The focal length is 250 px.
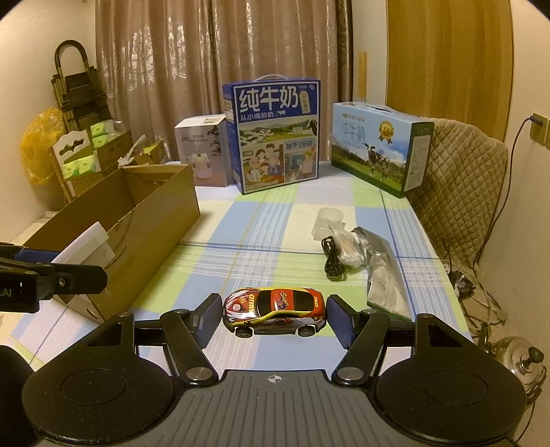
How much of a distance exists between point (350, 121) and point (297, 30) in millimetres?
1029

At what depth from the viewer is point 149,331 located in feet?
0.263

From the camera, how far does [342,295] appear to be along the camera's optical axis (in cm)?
37.8

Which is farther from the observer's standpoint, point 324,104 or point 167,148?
point 167,148

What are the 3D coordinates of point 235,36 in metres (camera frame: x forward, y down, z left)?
(1.242, -1.262, 0.243)

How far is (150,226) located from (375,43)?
918 millimetres

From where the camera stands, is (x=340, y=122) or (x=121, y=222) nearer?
(x=121, y=222)

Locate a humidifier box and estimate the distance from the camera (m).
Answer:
(203,151), 0.636 m

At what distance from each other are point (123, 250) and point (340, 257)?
344 millimetres

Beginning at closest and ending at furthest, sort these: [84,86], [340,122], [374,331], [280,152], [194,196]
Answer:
1. [374,331]
2. [194,196]
3. [280,152]
4. [340,122]
5. [84,86]

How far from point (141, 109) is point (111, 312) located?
5.967ft

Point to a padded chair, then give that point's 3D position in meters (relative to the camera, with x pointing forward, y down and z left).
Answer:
(461, 186), at (0.698, -0.176, -0.637)

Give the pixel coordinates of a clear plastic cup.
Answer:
(330, 220)

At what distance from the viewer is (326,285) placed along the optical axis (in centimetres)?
39.8

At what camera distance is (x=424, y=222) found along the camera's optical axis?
782 millimetres

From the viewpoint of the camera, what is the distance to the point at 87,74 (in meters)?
1.321

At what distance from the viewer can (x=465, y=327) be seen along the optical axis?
0.964 feet

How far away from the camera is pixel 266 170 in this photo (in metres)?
0.634

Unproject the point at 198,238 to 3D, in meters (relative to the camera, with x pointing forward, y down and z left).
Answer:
(0.514, 0.001, 0.156)

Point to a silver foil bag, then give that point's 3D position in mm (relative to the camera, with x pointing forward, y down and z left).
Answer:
(385,272), at (342, 49, -158)

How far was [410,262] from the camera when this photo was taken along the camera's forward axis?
42.4 cm
